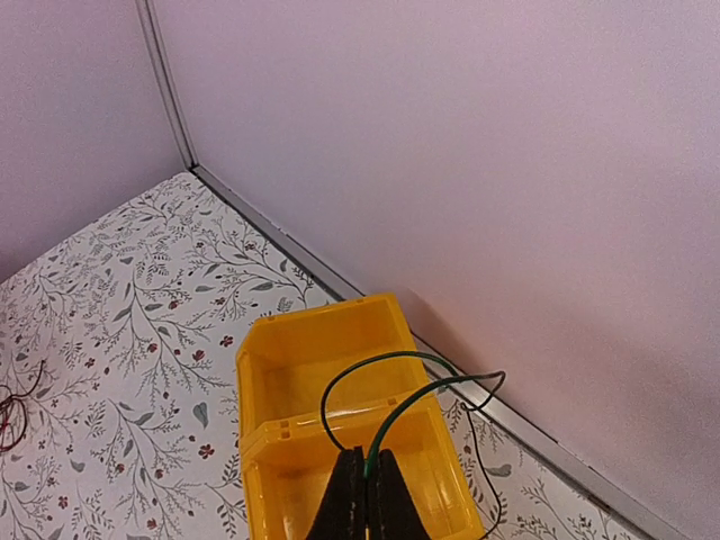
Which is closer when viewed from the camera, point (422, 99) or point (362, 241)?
point (422, 99)

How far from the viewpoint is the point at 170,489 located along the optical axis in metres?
0.309

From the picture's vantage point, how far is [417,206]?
327 millimetres

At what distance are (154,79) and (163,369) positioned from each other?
2.078ft

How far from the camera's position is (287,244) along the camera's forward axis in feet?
1.878

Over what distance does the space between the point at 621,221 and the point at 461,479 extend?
20.4cm

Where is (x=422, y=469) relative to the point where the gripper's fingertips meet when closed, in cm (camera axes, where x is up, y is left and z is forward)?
(-13.2, -5.4, 22.1)

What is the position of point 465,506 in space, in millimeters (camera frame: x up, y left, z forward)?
(-168, -73, 227)

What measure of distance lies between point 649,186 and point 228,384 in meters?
0.423

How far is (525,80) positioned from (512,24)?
0.034m

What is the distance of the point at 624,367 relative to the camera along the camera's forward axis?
0.229 m

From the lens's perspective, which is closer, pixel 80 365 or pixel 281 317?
pixel 281 317

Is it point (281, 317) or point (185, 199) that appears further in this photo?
point (185, 199)

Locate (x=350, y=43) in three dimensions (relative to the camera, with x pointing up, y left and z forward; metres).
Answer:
(0.183, 0.009, 0.277)

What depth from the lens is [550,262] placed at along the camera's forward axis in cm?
24.4

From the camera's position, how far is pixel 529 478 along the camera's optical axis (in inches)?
11.72

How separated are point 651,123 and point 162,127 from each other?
34.96 inches

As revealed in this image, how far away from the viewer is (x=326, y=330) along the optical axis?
1.238ft

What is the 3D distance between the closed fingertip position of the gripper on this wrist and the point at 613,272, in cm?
20.0

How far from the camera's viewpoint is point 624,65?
0.140 m

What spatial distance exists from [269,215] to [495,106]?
469 mm

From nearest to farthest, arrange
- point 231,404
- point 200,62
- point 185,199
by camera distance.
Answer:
point 231,404 → point 200,62 → point 185,199

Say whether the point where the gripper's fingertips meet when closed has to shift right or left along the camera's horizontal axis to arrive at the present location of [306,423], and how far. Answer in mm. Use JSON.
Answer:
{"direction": "left", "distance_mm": 44}

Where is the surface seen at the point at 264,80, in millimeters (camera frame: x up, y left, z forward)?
(222, 115, 409)

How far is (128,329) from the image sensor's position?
46.6 cm

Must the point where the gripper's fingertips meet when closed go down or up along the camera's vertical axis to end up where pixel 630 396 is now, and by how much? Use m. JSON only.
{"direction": "down", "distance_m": 0.047}

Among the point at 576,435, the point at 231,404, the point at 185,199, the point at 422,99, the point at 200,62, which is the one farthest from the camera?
the point at 185,199
